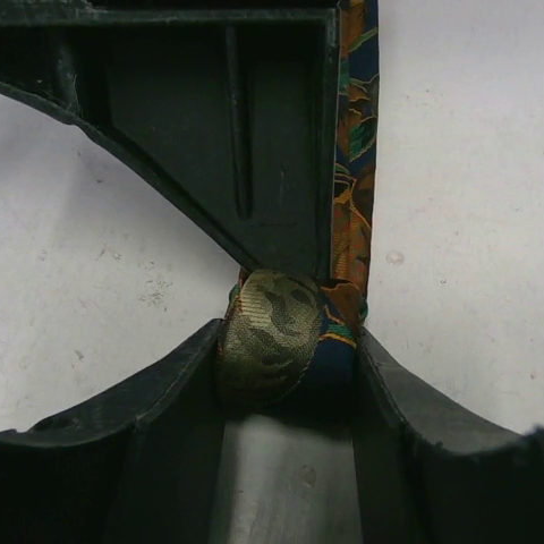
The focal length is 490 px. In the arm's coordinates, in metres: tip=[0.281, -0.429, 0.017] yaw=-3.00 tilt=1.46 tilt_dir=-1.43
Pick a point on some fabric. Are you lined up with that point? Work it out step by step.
Fabric: pixel (295, 316)
Spot straight below the gripper: (287, 341)
Offset right in the image ≈ 0.002 m
Offset up in the image ≈ -0.008 m, ignoring height (the point only appears above the landing spot because of the viewpoint)
Image right, in the arm's axes = (cos(yaw), sin(yaw)) = (cos(-3.00), sin(-3.00)) = (-0.990, -0.141)
Image up, in the arm's axes = (-sin(yaw), cos(yaw)) = (0.141, -0.990)
Move = offset right × image right + offset up × image up = 0.002 × (-0.990, -0.141) + (-0.008) × (0.141, -0.990) = (-0.003, 0.008) m
New position = tip + move = (0.281, -0.429) + (-0.003, 0.008) = (0.278, -0.421) m
Length of the move = √((-0.003)² + 0.008²) = 0.009 m
Lined up (within 0.02 m)? 0.009 < 0.02, so yes
